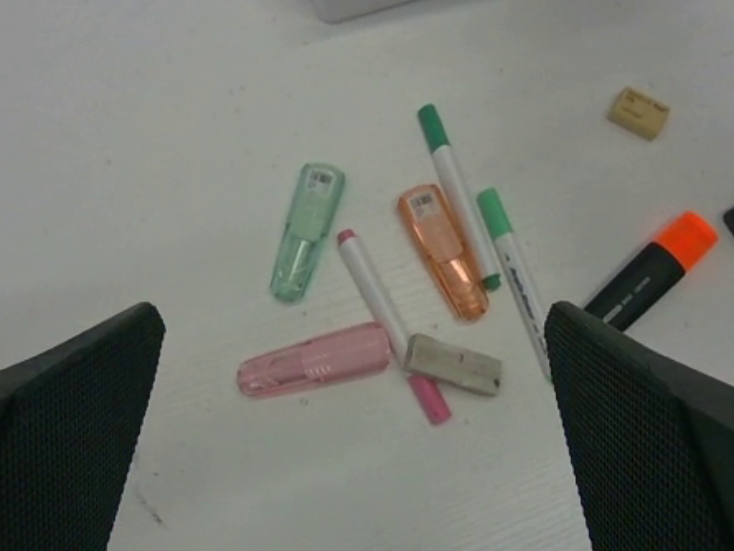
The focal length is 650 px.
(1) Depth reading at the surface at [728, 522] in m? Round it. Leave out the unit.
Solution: 0.08
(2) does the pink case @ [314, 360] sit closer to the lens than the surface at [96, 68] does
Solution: Yes
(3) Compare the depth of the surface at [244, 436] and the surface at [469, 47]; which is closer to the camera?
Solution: surface at [244, 436]
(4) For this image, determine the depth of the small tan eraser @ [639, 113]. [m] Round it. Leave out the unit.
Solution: 0.40
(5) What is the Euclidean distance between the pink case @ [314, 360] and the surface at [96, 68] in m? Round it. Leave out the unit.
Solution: 0.24
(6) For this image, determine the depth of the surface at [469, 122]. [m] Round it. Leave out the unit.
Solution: 0.41
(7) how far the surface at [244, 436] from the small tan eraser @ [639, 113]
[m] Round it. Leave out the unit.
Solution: 0.31
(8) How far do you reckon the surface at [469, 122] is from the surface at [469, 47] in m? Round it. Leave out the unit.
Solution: 0.06
